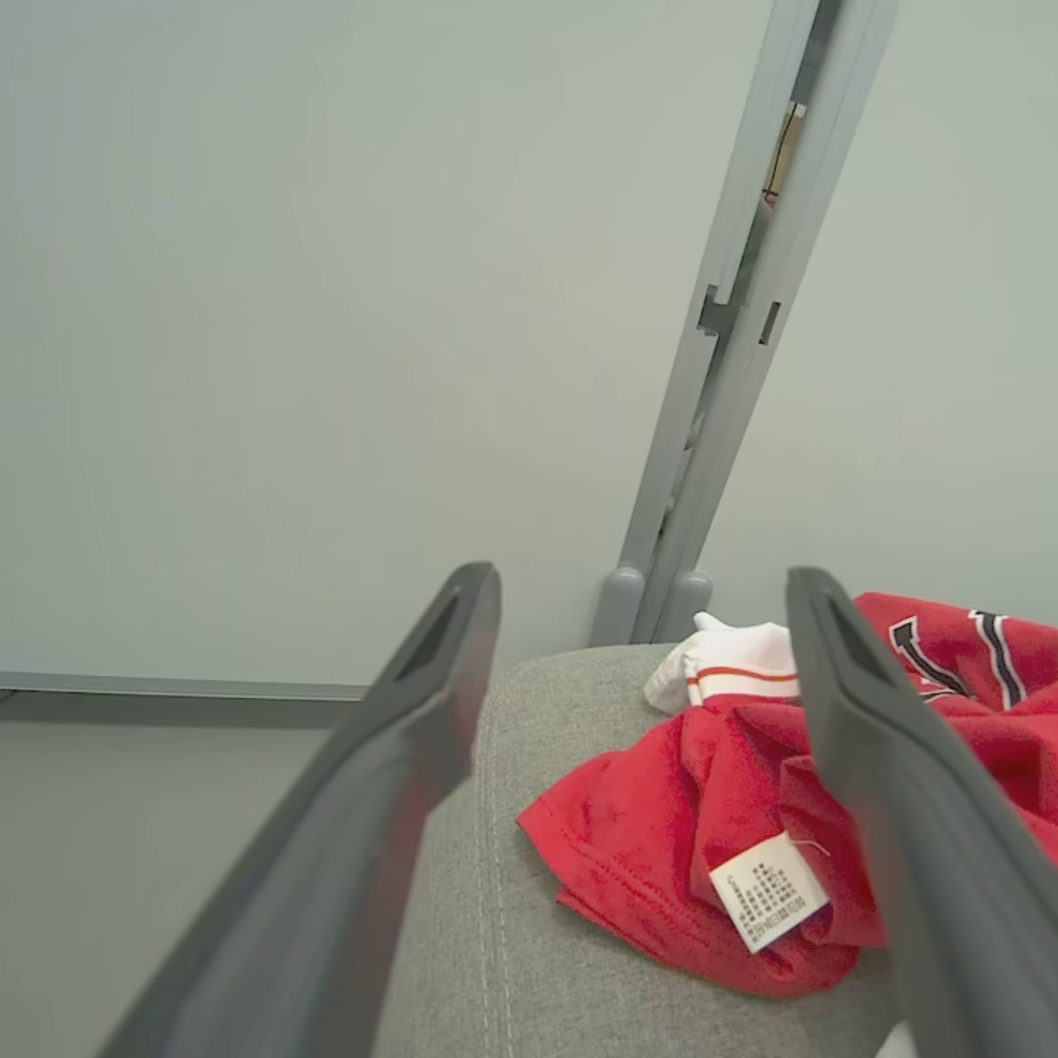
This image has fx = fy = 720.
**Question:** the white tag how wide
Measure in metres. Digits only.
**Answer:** 0.03

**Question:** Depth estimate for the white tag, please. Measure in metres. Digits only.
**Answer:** 0.22

